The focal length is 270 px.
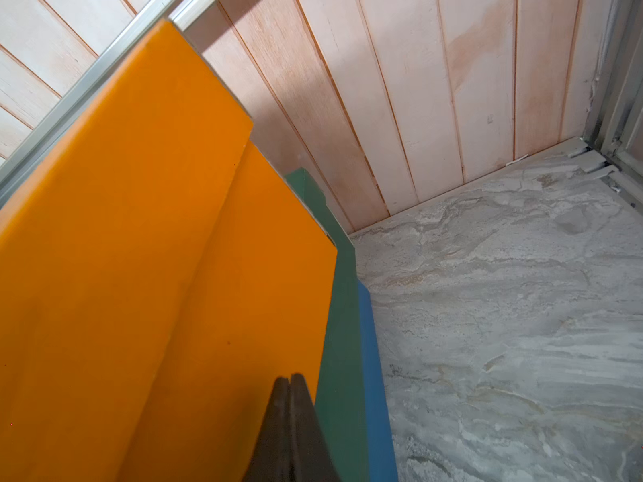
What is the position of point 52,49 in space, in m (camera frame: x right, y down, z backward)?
(-0.292, -0.194, -0.258)

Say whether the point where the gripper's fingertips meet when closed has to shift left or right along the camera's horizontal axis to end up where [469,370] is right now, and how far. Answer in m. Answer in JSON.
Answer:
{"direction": "right", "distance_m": 0.171}

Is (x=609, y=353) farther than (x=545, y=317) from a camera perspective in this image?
No

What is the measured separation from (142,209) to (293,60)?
0.297 meters

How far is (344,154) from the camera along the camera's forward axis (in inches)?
15.55

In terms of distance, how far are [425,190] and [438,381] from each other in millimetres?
266

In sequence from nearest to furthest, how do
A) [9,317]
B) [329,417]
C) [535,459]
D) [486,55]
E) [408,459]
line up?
1. [9,317]
2. [329,417]
3. [535,459]
4. [408,459]
5. [486,55]

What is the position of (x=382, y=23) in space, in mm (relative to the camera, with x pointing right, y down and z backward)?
(61, -212, -288)

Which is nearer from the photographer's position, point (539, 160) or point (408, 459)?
point (408, 459)

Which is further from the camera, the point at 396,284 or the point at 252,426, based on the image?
the point at 396,284

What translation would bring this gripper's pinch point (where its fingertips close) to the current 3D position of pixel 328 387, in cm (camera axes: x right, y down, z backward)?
(1.3, 3.2, -6.9)

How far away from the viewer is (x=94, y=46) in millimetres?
262

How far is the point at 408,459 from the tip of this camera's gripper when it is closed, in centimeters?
28.8

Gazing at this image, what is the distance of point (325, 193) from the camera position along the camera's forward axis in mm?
443

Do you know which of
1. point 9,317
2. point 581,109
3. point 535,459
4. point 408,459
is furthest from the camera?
point 581,109

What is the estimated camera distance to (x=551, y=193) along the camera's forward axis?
1.226ft

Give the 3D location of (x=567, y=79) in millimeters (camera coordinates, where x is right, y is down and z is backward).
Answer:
(294, -182, -361)

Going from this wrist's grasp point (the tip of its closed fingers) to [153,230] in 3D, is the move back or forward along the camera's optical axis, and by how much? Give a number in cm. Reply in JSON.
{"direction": "back", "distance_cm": 2.7}

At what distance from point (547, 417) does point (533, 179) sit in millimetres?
267

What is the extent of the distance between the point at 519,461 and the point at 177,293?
34.5 centimetres

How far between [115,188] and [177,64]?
0.139 feet

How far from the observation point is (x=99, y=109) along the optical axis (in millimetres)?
61

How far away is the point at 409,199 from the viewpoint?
1.542 ft

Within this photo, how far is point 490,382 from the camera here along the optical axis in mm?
308

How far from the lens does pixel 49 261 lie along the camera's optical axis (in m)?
0.050

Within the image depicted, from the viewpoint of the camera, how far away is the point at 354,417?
18.2 centimetres

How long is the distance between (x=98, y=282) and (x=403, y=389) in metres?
0.354
